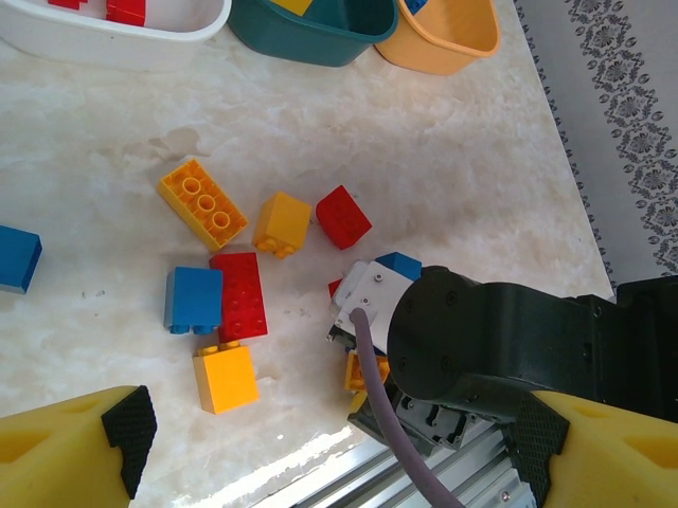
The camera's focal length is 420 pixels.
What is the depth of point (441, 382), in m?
0.162
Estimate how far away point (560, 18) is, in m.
0.691
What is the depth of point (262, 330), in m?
0.308
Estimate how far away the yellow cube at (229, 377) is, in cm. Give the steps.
True size ≈ 3.9 cm
Edge pixels: (197, 384), (253, 372)
Apparent size = √((253 - 197)² + (384 - 372)²) = 57 px
Distance = focal length · true size / apparent size = 420 · 3.9 / 57 = 28.7 cm
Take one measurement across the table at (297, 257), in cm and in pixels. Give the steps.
True size ≈ 37.0 cm
Edge pixels: (280, 59), (316, 476)
Apparent size = √((316 - 280)² + (476 - 59)²) = 419 px
